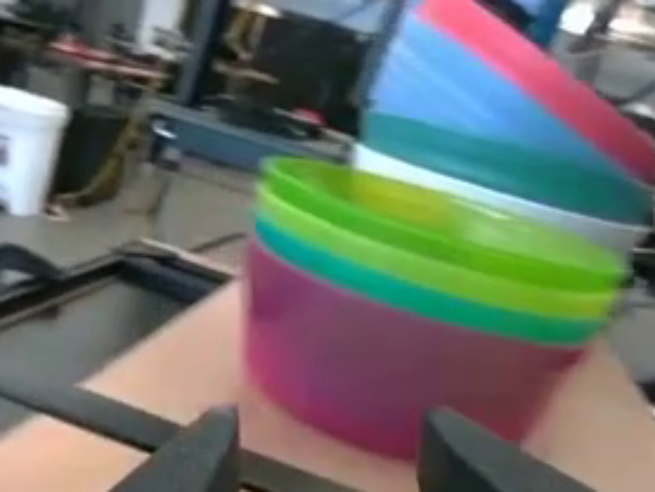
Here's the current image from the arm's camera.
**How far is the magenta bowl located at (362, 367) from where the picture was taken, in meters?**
0.216

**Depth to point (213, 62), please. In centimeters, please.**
134.0

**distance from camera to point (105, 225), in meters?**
4.521

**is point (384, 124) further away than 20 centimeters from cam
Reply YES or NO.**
YES.

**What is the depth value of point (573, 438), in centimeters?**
28.3

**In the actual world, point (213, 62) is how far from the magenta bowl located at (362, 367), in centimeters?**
119.5

